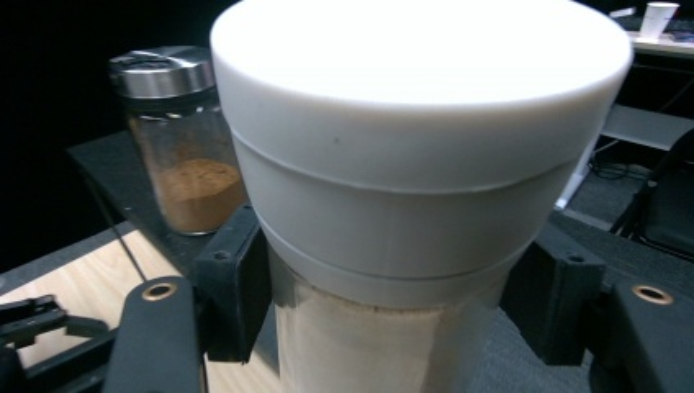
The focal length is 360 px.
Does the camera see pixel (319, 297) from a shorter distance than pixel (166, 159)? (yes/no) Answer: Yes.
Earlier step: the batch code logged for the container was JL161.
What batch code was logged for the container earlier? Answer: The batch code logged earlier was JL161.
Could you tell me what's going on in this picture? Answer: A black gripper is around a clear container with a big white lid, while a glass jar of brown powder stands behind it to the left.
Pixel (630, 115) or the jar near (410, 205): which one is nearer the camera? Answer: The jar near (410, 205).
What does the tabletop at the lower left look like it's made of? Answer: Light-coloured wood
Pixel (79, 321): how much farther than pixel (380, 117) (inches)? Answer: Approx. 12 inches.
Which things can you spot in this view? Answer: I can see two containers of powder, black gripper fingers, a wooden surface, a dark chair and a white cup in the background.
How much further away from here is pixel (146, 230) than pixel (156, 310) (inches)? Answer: Approx. 8 inches.
